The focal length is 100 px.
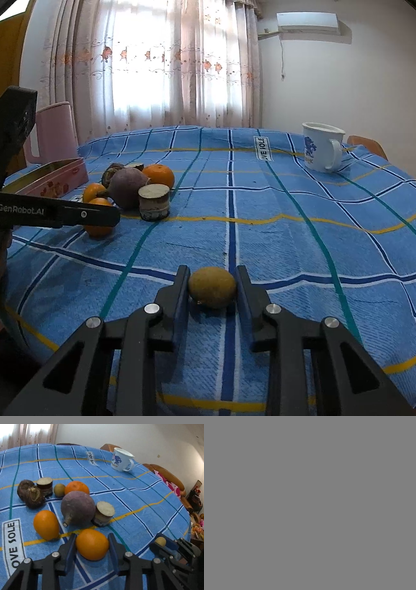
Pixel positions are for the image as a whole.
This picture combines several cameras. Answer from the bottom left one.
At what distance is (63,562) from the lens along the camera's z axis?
65 millimetres

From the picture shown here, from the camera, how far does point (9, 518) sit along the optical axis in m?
0.102

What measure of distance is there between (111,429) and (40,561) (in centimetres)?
264.7

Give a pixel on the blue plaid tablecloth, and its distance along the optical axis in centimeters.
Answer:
(134, 501), 24.8 centimeters

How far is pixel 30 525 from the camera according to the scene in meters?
0.112

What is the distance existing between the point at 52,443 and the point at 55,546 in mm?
2489

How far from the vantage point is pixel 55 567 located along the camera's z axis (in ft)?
0.193

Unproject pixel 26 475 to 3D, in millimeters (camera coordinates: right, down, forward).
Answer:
(-205, -92, 198)

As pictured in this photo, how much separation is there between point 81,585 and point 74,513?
8.9cm

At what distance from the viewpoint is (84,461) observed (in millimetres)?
379

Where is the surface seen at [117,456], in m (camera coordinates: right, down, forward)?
(0.073, -0.228, 0.391)

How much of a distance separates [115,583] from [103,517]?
9.6 centimetres

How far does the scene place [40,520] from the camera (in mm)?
98

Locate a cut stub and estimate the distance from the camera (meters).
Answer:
[105, 514], 0.144 meters

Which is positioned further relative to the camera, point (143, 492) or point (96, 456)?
point (96, 456)

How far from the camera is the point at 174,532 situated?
210mm

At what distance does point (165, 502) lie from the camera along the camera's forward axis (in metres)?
0.322

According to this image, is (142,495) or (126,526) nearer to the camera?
(126,526)

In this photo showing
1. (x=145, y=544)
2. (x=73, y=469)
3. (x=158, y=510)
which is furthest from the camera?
(x=73, y=469)

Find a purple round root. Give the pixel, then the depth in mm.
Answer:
(78,509), 118 mm
